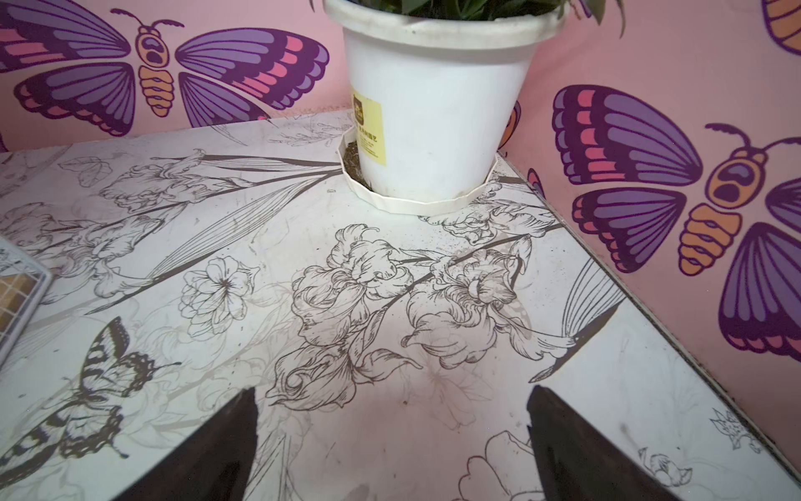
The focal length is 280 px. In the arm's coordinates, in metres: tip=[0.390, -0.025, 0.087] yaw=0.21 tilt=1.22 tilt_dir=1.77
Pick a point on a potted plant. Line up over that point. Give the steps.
Potted plant: at (438, 56)
Where the gripper would land: (391, 452)
Offset right in the picture ≈ 0.021 m
Offset up in the picture ≈ 0.151 m
Picture right, in the arm's axes = (cos(yaw), sin(yaw)) = (cos(0.21), sin(0.21)) = (0.978, 0.208)
Picture up, in the arm's axes = (-sin(yaw), cos(yaw)) = (-0.208, 0.978)
Move = offset right × picture right + offset up × picture up = 0.021 × (0.978, 0.208) + 0.151 × (-0.208, 0.978) = (-0.011, 0.152) m
Target = tip + move = (0.390, -0.025) + (-0.011, 0.152) = (0.379, 0.127) m
Distance to move = √((-0.011)² + 0.152²) = 0.152 m
Lined up already (within 0.02 m)? 0.152 ≥ 0.02, so no
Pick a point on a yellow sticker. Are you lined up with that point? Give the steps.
Yellow sticker: at (365, 107)
Where the gripper would land: (391, 452)
Offset right in the picture ≈ -0.024 m
Offset up in the picture ≈ 0.187 m
Picture right, in the arm's axes = (cos(yaw), sin(yaw)) = (cos(0.21), sin(0.21)) = (0.978, 0.208)
Picture up, in the arm's axes = (-sin(yaw), cos(yaw)) = (-0.208, 0.978)
Move = offset right × picture right + offset up × picture up = -0.024 × (0.978, 0.208) + 0.187 × (-0.208, 0.978) = (-0.062, 0.178) m
Target = tip + move = (0.390, -0.025) + (-0.062, 0.178) = (0.328, 0.153) m
Distance to move = √((-0.062)² + 0.178²) = 0.188 m
Lined up (within 0.02 m)? 0.188 ≥ 0.02, so no
